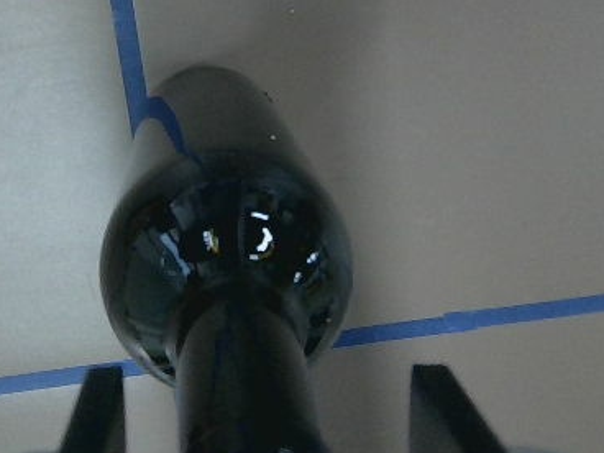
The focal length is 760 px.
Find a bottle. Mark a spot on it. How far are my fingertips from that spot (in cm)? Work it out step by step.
Where the fingertips would meet: at (265, 405), depth ≈ 16.0 cm
Bottle: at (225, 268), depth ≈ 18.5 cm
Ahead = object depth − fingertip depth = 18.5 − 16.0 = 2.5 cm
Right of the fingertips ≈ -0.8 cm
Down from the fingertips ≈ -2.4 cm
Total distance = √(ahead² + right² + down²) = √(2.5² + (-0.8)² + (-2.4)²) = 3.6 cm
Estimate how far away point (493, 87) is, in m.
0.36
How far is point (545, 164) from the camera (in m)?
0.37
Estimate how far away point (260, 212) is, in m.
0.20
